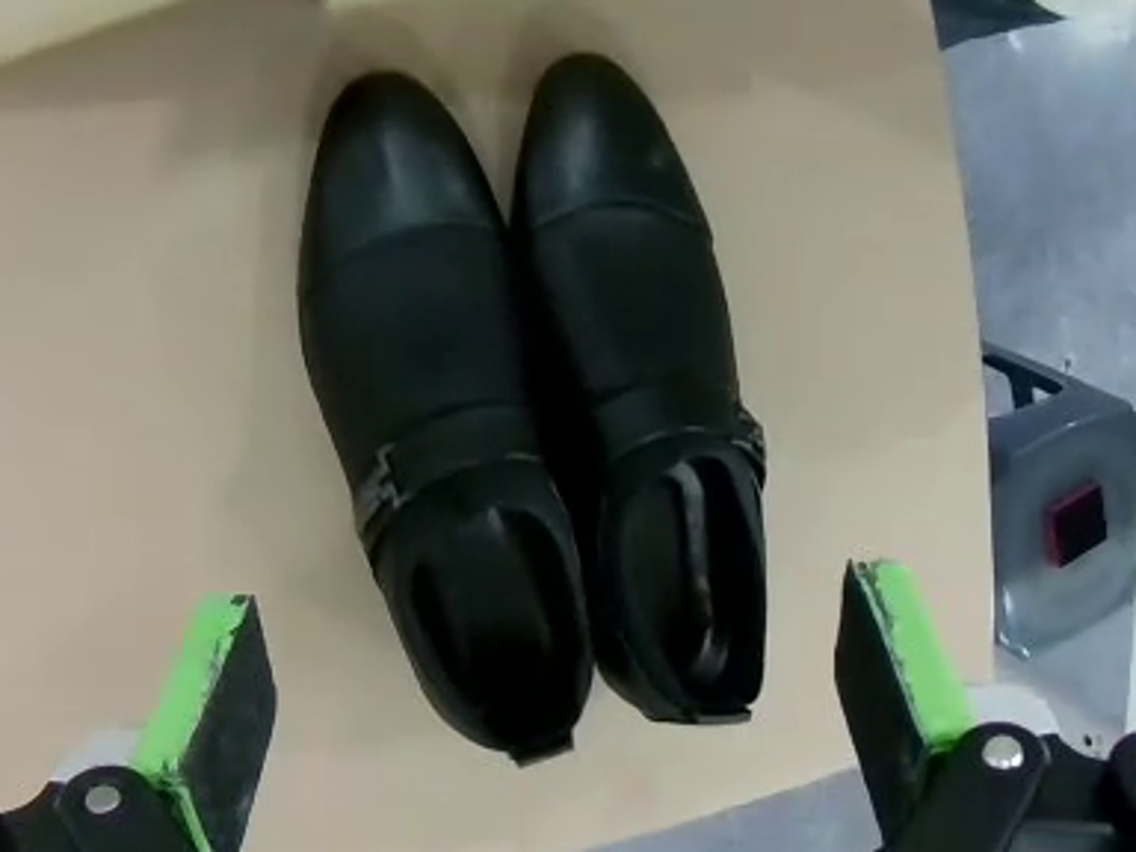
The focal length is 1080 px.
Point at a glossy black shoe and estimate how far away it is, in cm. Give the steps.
Location: (403, 279)
Endpoints: (356, 81), (509, 754)
Span in pixels = √((509 − 356)² + (754 − 81)²) = 690 px
Physical span ≈ 25.5 cm
Depth = focal length × physical span ÷ span in pixels = 1080 × 25.5 ÷ 690 = 39.9 cm
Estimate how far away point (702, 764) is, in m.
0.45
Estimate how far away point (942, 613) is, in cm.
45.6
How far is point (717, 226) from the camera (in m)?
0.44
